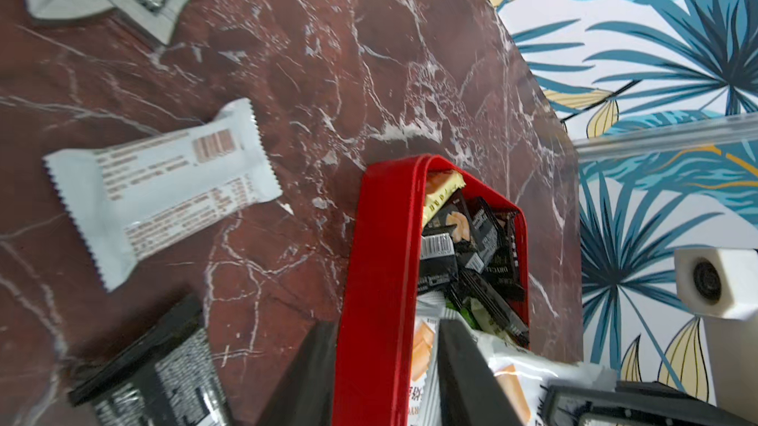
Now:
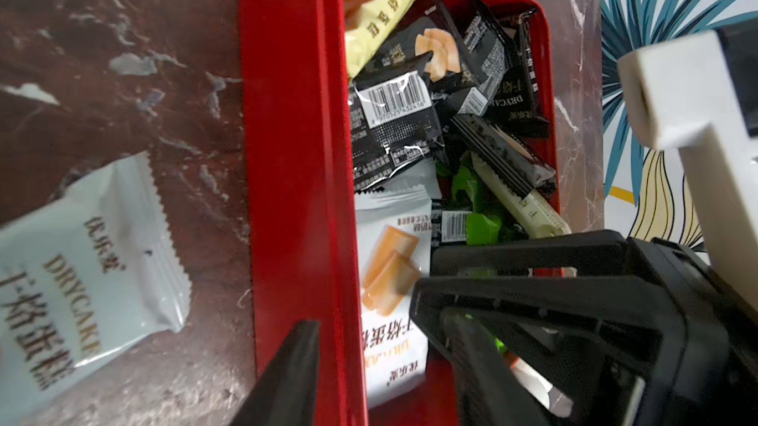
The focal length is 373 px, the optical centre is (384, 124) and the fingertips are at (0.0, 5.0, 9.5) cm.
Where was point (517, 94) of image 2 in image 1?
[504, 265]
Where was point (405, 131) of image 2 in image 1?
[437, 266]
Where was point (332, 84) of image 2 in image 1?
[413, 231]
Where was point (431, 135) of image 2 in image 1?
[451, 272]
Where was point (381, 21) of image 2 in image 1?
[435, 204]
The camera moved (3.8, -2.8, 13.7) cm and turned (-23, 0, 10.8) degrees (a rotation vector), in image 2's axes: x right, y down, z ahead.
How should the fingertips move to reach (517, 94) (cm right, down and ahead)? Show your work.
In image 1: (504, 265)
Lens distortion: small, but non-square pixels can throw off triangulation
Depth ≈ 24.1 cm
Right of the camera = (x - centre x) * depth / focal length = (517 - 384) * 24.1 / 373 = 8.6 cm
Down from the camera = (y - centre y) * depth / focal length = (94 - 124) * 24.1 / 373 = -1.9 cm
Offset = (right, down, depth) - fingertips = (8.6, -1.9, 24.1) - (0.0, 5.0, 9.5) = (8.6, -6.9, 14.6) cm
If I closed now, would that point be between the fingertips? no
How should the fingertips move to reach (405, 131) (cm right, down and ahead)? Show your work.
In image 1: (437, 266)
Lens distortion: small
Corrected for the turn = (437, 266) rotated by (23, 0, -10.8) degrees = (444, 99)
Disparity in x = 444 - 405 = 39 px
Pixels from centre = 444 - 384 = 60 px
Depth = (focal length * move right - pixels from centre * move ahead) / disparity = (373 * 3.8 - 60 * 13.7) / 39 = (1417.4 - 822) / 39 = 595.4 / 39 = 15.3 cm
Right of the camera = (x - centre x) * depth / focal length = (405 - 384) * 15.3 / 373 = 0.9 cm
Down from the camera = (y - centre y) * depth / focal length = (131 - 124) * 15.3 / 373 = 0.3 cm
Offset = (right, down, depth) - fingertips = (0.9, 0.3, 15.3) - (0.0, 5.0, 9.5) = (0.9, -4.7, 5.8) cm
If I closed now, would that point be between the fingertips? no
